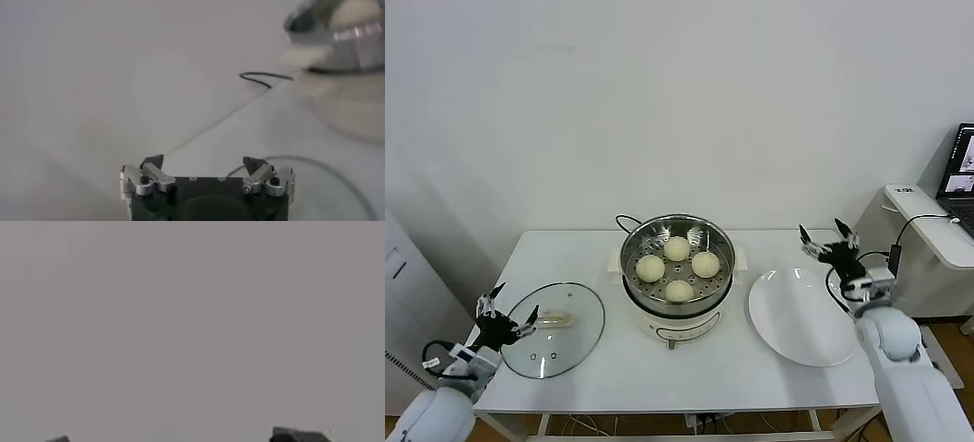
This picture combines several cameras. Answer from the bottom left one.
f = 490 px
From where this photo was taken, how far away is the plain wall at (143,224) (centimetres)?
~47.0 centimetres
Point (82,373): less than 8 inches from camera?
no
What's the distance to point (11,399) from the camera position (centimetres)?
~48.1 centimetres
